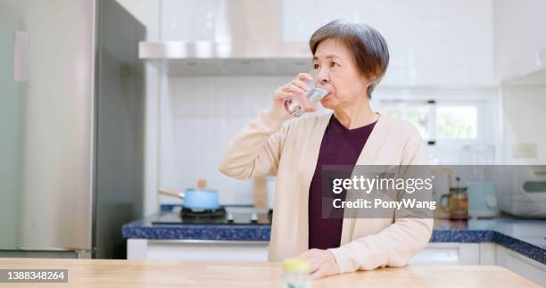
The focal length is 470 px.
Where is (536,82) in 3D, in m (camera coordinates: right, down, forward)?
(1.25, -0.29, 2.25)

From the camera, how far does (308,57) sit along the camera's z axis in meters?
2.15

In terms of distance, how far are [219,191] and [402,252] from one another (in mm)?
1653

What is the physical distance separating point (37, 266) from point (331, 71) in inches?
32.4

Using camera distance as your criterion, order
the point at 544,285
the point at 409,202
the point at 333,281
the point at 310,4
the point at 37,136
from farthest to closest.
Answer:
1. the point at 310,4
2. the point at 37,136
3. the point at 544,285
4. the point at 409,202
5. the point at 333,281

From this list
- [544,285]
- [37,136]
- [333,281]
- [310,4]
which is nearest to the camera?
[333,281]

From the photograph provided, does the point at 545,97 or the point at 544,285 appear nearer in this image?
the point at 544,285

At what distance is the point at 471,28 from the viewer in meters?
2.46

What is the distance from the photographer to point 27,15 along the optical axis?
2.00 m

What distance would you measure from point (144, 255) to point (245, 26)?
120 centimetres

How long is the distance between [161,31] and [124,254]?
1.19m

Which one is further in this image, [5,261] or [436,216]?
[436,216]

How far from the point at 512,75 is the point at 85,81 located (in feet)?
6.21

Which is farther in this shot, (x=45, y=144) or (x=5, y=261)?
(x=45, y=144)

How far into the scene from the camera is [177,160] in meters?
2.62

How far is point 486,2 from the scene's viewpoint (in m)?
2.46

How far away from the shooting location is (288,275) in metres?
0.63

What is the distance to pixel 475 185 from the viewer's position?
2270mm

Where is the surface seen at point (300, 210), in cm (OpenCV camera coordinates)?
(7, 18, 124)

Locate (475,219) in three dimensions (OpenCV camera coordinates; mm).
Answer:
(959, 360, 2250)

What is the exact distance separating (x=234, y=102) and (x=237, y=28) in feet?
1.37

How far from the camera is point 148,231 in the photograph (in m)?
2.00

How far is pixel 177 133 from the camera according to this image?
263cm
